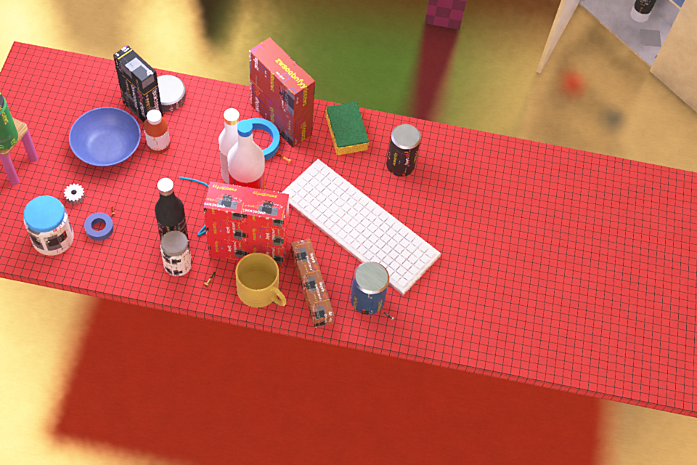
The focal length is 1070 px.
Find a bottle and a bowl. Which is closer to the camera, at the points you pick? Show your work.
Bottle: at (246, 160), depth ≈ 216.7 cm
Bowl: at (104, 136), depth ≈ 242.3 cm
Comparison: 216.7 < 242.3
Closer to the camera: bottle
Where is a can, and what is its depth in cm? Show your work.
Location: (403, 150)
Edge pixels: (389, 147), (417, 153)
Size in pixels = sqrt((417 - 389)^2 + (153 - 147)^2) = 29 px
Actual size ≈ 6.4 cm
Distance = focal length * actual size / size in pixels = 1070 * 6.4 / 29 = 236.1 cm
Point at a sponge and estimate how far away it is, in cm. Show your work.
Location: (347, 128)
Edge pixels: (340, 104), (354, 152)
Size in pixels = sqrt((354 - 340)^2 + (152 - 104)^2) = 50 px
Actual size ≈ 12.1 cm
Distance = focal length * actual size / size in pixels = 1070 * 12.1 / 50 = 258.9 cm
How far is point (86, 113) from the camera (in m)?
2.400
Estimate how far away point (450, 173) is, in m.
2.439
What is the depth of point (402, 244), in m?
2.323
